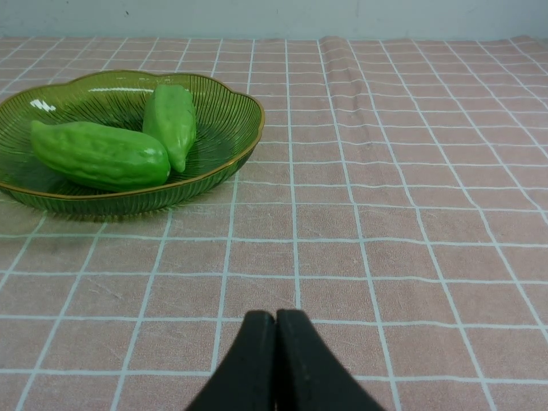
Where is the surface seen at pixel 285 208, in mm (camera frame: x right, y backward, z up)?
(9, -411, -3)

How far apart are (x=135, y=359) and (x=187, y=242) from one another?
0.351 ft

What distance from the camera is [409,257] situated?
365 millimetres

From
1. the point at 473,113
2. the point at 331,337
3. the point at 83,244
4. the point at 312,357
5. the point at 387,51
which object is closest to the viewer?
the point at 312,357

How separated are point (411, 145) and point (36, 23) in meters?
0.606

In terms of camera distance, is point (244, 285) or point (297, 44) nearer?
point (244, 285)

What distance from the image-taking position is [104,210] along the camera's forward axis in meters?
0.373

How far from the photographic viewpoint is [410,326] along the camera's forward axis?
0.312 m

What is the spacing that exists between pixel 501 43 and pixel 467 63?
12.1 centimetres

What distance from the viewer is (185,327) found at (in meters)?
0.307

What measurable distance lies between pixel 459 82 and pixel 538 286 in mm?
377

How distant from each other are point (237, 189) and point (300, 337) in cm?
33.7

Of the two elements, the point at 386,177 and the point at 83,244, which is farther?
the point at 386,177

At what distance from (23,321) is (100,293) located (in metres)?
0.047

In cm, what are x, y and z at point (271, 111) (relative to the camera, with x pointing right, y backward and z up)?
(-0.3, -57.4, 10.4)

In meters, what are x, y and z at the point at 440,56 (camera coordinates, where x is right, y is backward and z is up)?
(0.232, -0.737, 0.208)

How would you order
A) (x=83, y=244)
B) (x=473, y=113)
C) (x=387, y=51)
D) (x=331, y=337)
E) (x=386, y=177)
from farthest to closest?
(x=387, y=51), (x=473, y=113), (x=386, y=177), (x=83, y=244), (x=331, y=337)

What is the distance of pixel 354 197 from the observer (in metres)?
0.427

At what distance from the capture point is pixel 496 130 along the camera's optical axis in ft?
1.784

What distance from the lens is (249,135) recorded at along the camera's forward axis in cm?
45.0

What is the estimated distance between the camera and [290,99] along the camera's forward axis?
60.4 cm

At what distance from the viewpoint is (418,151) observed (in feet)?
1.645
